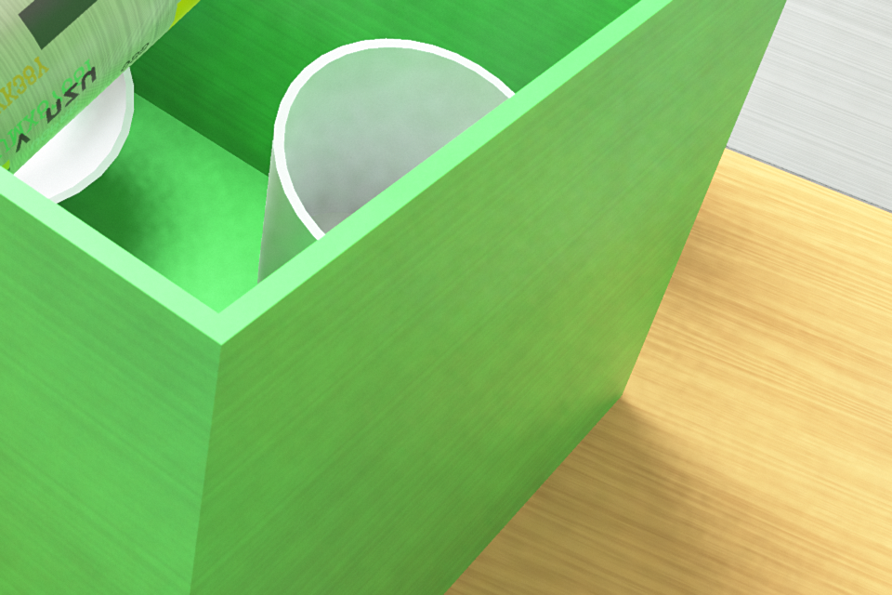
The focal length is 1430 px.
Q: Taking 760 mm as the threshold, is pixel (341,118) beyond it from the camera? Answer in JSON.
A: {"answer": false}
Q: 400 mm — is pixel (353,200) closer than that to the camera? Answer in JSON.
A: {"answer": false}
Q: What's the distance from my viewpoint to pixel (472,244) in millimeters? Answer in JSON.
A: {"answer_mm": 302}
